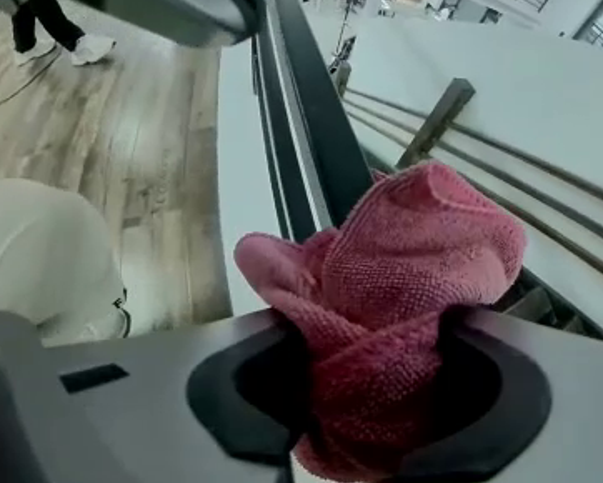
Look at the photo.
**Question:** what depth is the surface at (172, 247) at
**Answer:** 76.1 cm

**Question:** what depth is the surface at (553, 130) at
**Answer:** 89.1 cm

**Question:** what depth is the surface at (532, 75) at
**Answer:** 89.2 cm

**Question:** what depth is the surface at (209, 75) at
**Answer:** 101.6 cm

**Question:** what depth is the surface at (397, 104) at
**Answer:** 236.8 cm

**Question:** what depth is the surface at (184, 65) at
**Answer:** 103.3 cm

